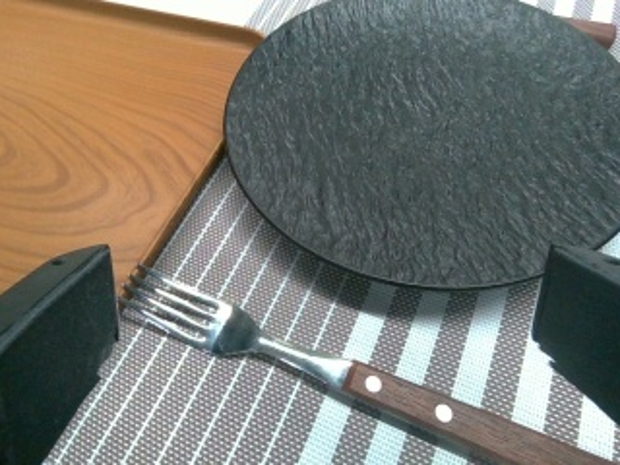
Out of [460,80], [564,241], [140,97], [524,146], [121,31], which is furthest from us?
[121,31]

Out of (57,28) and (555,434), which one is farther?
(57,28)

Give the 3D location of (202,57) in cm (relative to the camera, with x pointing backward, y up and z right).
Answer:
(-28.2, 11.9, -7.3)

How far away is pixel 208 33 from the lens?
0.29 meters

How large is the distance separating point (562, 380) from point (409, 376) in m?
0.06

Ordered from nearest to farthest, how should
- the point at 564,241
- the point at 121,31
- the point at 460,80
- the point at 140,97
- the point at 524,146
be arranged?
1. the point at 564,241
2. the point at 524,146
3. the point at 460,80
4. the point at 140,97
5. the point at 121,31

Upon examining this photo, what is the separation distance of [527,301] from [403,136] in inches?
3.91

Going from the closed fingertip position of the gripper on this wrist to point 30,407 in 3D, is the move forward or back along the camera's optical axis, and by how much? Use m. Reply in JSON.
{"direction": "back", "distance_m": 0.054}

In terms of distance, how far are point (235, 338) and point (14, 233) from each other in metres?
0.14

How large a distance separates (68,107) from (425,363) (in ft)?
0.85

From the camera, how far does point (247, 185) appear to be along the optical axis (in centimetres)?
20.0

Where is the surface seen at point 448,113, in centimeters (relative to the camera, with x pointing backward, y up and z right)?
(-23.2, 6.4, 7.4)

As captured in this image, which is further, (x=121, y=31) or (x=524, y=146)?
(x=121, y=31)

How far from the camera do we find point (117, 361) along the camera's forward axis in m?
0.18

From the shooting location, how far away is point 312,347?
7.24 inches

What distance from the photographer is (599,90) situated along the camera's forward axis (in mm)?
223

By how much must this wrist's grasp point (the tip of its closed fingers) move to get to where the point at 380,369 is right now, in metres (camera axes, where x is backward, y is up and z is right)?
(-0.066, -0.051, 0.028)

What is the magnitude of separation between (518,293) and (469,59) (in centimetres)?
14.0

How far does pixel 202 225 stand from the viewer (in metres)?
0.22

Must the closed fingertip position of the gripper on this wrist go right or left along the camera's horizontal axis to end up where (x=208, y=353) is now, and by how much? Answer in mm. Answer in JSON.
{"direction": "left", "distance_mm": 47}

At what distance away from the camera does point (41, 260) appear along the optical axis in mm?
206

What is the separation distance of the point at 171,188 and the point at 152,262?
0.147ft

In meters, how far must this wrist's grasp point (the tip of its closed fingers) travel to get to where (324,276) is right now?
0.09

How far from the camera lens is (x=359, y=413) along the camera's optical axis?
0.556 ft

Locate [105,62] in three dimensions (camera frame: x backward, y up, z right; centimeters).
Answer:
(-28.5, 11.9, -14.3)

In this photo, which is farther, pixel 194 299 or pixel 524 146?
pixel 524 146

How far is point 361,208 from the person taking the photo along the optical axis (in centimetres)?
20.0
